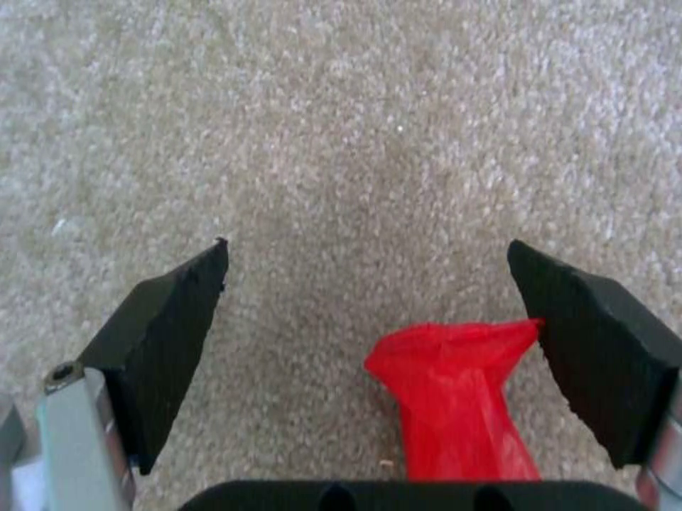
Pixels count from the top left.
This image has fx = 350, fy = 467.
[request] the point at (302,86) or the point at (193,312) nearer to camera
[reply] The point at (193,312).
[request] Given the point at (349,21) and the point at (148,322), return the one closer to the camera.
[reply] The point at (148,322).
[request] Say which is more distant from the camera: the point at (42,215) or the point at (135,301).
[reply] The point at (42,215).
[request] Guess how far the point at (562,272) is from the lens. Give it in millimetres.
[reply] 96 mm.
[request] Estimate how far the point at (562,272) lies from the point at (193,312) in the physical scene. Give it in millimetres.
[reply] 105 mm.
